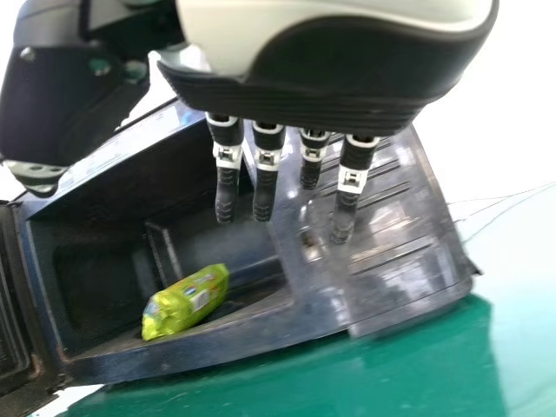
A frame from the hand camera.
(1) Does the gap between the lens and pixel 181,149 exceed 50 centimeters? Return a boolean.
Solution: False
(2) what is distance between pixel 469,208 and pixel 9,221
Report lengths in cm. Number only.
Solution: 82.5
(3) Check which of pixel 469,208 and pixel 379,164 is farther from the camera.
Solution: pixel 469,208
